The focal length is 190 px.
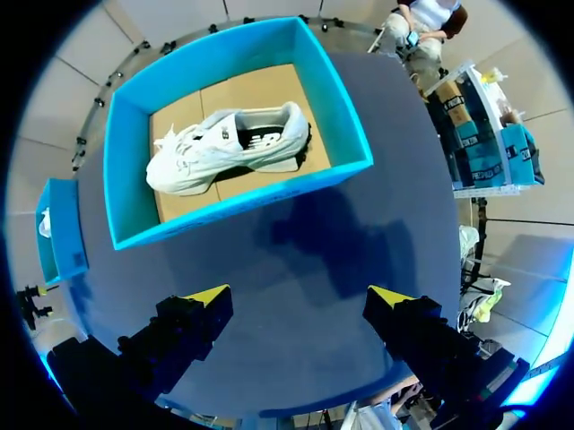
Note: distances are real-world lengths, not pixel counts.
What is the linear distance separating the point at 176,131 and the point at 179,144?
133mm

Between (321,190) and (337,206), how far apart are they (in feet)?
0.136

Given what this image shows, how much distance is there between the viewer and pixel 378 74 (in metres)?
0.335

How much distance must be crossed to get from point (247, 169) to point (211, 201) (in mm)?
88

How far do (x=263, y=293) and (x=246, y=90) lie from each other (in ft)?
1.334

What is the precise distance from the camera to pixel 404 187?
349 millimetres

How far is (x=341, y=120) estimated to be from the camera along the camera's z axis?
0.221m

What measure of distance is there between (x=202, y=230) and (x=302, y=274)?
205 mm

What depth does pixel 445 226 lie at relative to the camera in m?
0.364

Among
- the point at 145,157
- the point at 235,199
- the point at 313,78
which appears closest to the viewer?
the point at 235,199

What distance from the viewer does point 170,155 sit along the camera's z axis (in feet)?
0.730

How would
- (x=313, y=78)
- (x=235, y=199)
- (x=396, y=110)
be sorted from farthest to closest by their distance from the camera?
(x=396, y=110), (x=313, y=78), (x=235, y=199)

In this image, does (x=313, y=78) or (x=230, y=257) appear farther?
(x=230, y=257)

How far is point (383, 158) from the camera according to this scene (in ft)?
1.124

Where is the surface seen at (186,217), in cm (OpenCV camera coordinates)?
(-12.5, -0.4, 18.1)

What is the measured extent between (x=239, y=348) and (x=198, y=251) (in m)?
0.233

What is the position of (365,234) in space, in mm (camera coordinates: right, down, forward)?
(125, 26, 345)

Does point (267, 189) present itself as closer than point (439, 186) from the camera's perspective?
Yes

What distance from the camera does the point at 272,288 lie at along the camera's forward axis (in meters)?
0.335

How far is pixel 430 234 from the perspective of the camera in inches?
14.18

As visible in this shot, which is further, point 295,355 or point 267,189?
point 295,355

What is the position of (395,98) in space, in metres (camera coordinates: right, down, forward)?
(0.230, -0.291, 0.341)

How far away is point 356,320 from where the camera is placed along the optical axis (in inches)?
13.89
